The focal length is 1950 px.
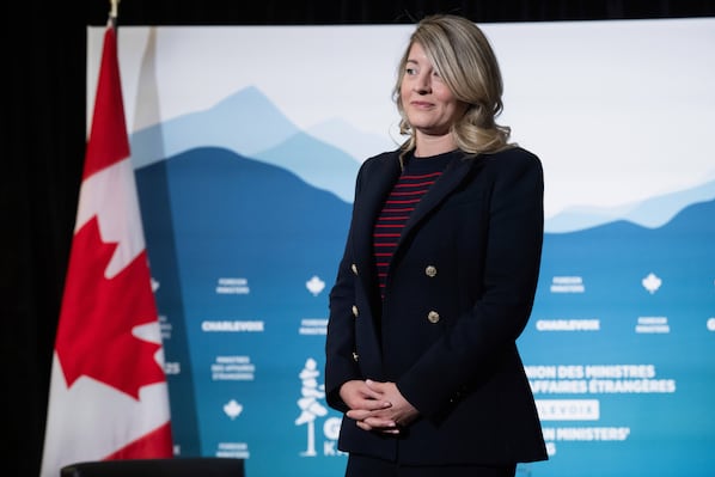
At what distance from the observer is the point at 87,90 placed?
8.12 m

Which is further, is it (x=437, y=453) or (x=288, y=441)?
(x=288, y=441)

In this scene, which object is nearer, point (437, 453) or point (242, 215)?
point (437, 453)

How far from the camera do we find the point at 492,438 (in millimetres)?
3521

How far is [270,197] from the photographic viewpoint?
8117mm

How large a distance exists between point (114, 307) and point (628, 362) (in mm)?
2068

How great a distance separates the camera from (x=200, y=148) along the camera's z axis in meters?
8.15

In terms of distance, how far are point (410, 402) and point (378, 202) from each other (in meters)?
0.51

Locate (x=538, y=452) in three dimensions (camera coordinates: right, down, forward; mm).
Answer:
(331, 391, 3566)

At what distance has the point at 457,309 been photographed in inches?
144

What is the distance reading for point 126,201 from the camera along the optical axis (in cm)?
769

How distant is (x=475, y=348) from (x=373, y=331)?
10.9 inches

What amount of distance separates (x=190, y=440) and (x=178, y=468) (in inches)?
117

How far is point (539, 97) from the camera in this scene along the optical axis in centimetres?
801

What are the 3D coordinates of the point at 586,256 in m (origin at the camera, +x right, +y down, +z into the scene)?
(0.93, 0.07, 7.95)

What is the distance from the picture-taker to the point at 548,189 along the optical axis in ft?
26.3

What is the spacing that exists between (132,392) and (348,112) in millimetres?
1491

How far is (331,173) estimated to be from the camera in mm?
8094

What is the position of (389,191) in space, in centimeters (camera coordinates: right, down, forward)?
(6, -9, 393)

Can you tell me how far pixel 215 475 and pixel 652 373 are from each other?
10.8 feet
